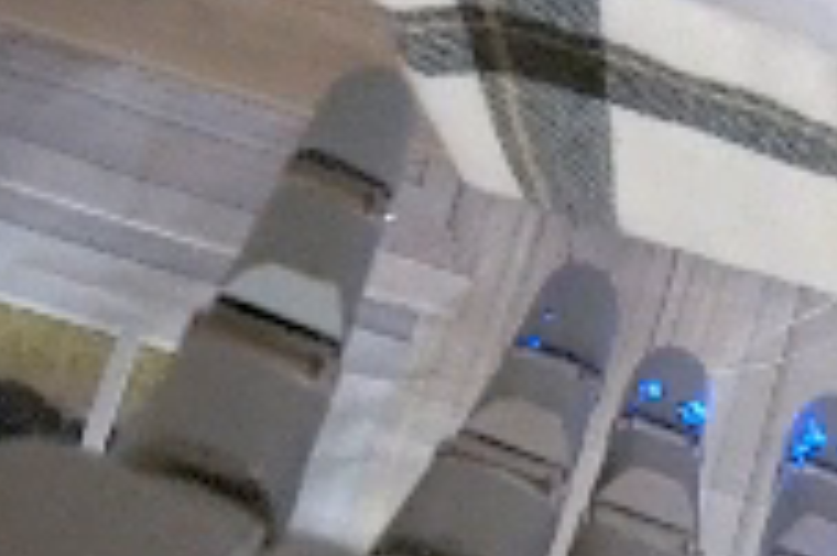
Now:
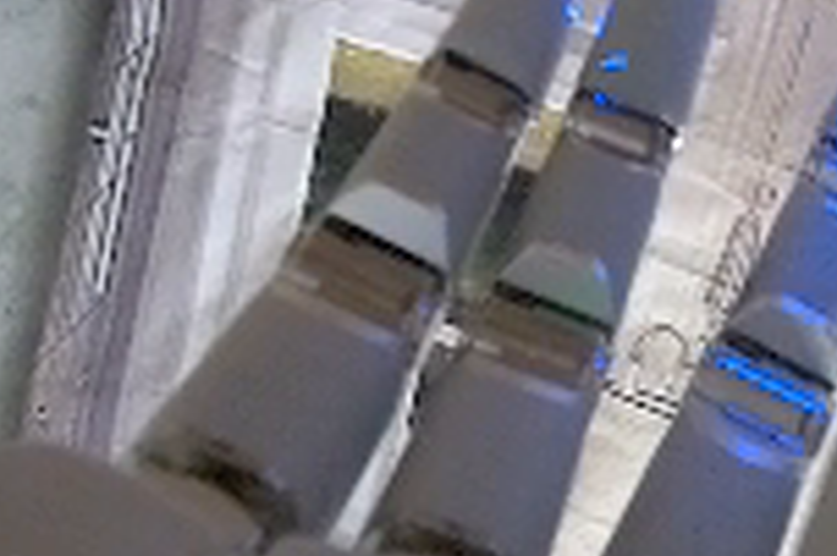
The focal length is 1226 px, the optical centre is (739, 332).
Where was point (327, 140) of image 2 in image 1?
out of view
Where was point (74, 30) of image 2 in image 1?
out of view
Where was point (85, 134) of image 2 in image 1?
out of view
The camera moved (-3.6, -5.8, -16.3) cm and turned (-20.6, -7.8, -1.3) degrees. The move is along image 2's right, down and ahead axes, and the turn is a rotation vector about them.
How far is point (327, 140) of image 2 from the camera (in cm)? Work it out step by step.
Match in image 1: out of view, so can't triangulate
Depth by eye ≈ 66.2 cm
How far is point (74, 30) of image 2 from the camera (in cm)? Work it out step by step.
Match in image 1: out of view, so can't triangulate
Depth by eye ≈ 69.7 cm
